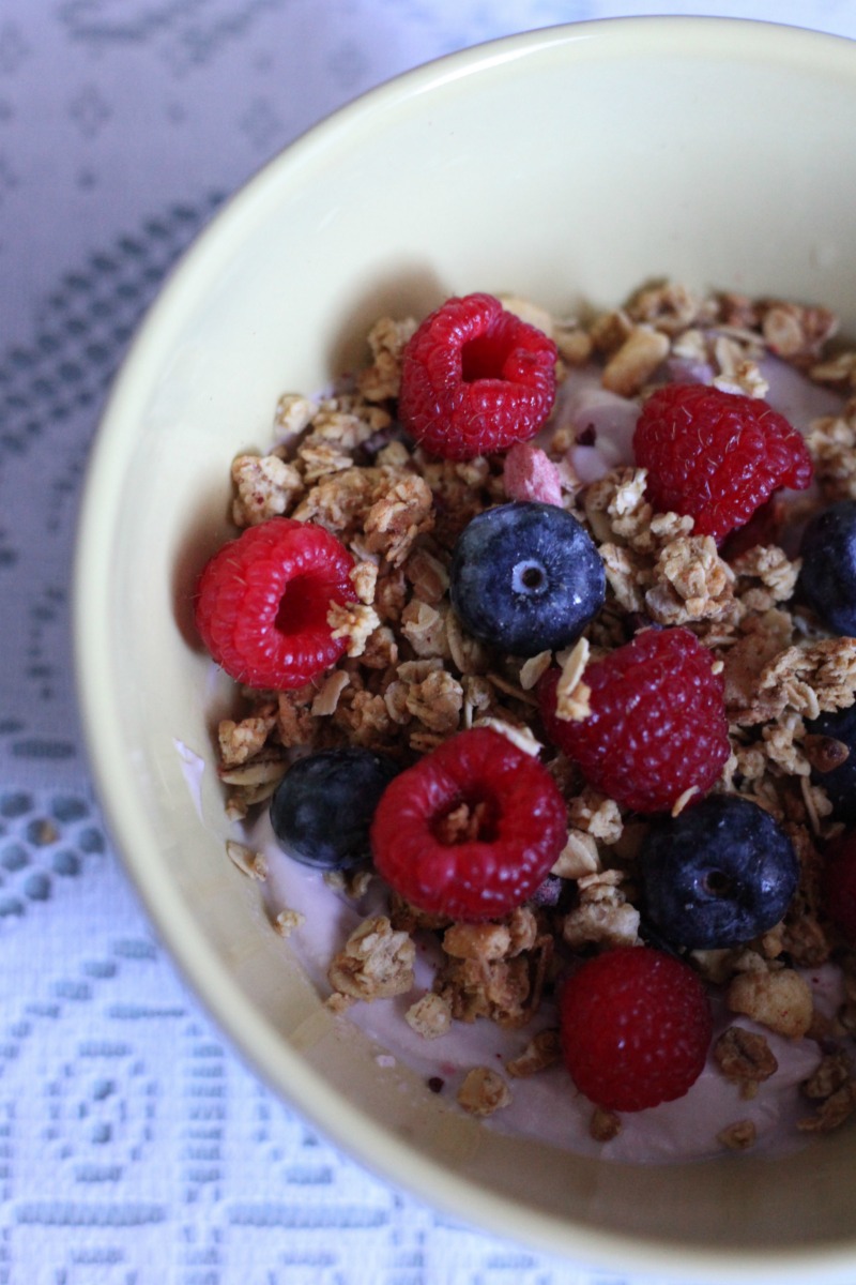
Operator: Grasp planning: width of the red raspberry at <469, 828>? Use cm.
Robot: approximately 1.9 cm
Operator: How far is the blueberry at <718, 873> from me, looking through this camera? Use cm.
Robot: approximately 17.6 cm
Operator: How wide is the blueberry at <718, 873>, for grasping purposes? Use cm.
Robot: approximately 1.7 cm
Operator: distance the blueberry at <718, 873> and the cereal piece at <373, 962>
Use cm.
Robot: approximately 3.6 cm
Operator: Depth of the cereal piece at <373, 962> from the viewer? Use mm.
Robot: approximately 175 mm
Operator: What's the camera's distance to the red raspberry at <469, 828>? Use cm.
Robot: approximately 16.9 cm
